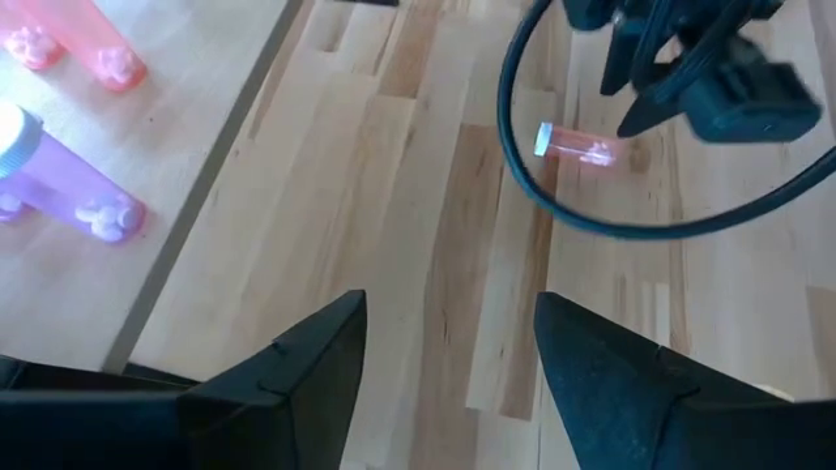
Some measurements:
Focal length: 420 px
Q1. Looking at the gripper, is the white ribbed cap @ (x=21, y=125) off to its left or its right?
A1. left

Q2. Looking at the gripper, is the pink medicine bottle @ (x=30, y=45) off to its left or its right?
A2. left

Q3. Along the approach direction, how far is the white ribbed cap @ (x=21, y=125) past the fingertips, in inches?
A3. 1.4 in

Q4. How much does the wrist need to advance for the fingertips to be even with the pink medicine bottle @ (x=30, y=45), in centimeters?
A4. 14.5 cm

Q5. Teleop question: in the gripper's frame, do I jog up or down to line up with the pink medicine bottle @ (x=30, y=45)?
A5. up

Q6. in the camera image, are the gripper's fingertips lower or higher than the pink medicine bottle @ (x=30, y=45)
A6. lower

